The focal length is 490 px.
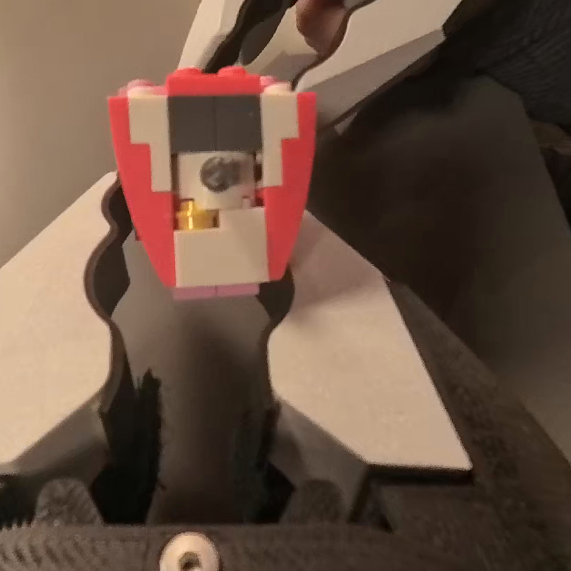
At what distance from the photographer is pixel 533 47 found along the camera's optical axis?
0.854 feet

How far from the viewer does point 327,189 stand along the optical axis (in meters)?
0.213

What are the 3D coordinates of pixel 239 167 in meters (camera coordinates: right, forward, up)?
(-0.009, 0.082, 0.021)

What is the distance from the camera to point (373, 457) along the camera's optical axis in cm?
7.0

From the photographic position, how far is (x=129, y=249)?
171 millimetres

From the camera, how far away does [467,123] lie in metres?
0.260

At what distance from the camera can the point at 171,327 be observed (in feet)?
0.543

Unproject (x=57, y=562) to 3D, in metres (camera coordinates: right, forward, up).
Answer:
(-0.024, 0.050, -0.028)

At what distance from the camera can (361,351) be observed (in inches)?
3.35

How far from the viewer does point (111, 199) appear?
0.371 feet

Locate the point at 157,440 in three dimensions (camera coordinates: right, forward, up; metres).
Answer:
(-0.041, 0.150, -0.046)

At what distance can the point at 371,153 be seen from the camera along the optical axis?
23.0 cm
